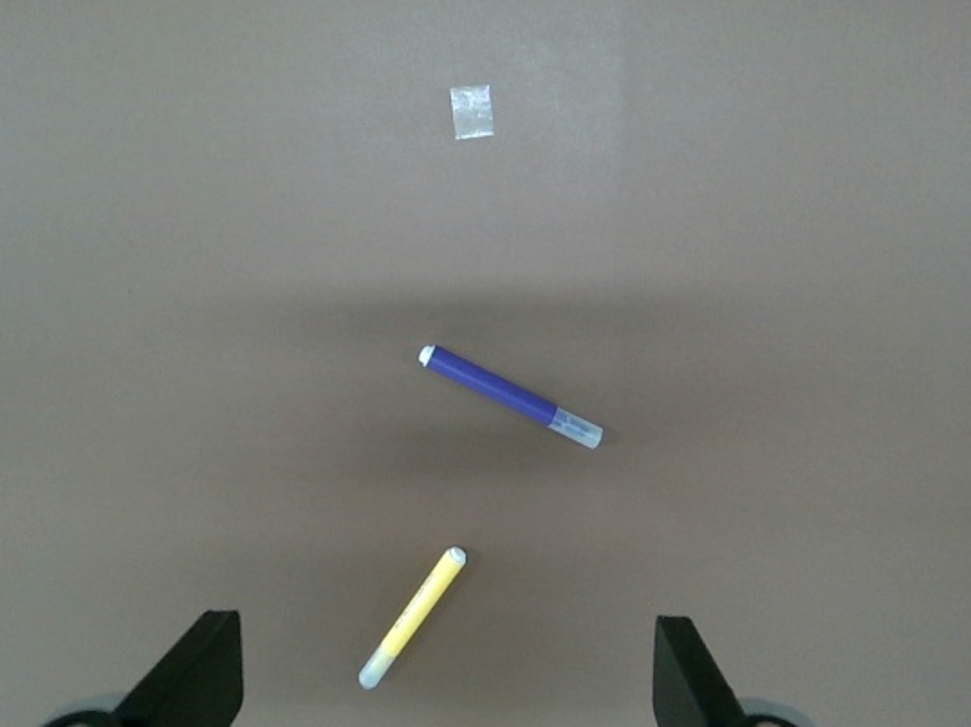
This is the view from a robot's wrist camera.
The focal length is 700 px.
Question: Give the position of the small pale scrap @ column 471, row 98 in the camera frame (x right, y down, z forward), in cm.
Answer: -1.4, -16.3, 42.3

